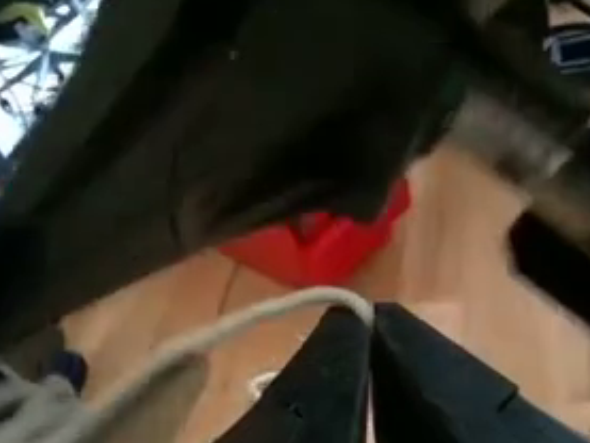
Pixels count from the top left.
the surface at (480, 216) z-depth	489 mm
the surface at (410, 305) camera range	441 mm
camera-to-surface at (405, 216) distance	517 mm
the surface at (197, 424) depth value	420 mm
farther from viewpoint the surface at (488, 420) vs the surface at (299, 37)	The surface at (299, 37)
estimated depth of the surface at (486, 401)	71 mm
line length the surface at (197, 424) to the surface at (486, 401)	373 mm
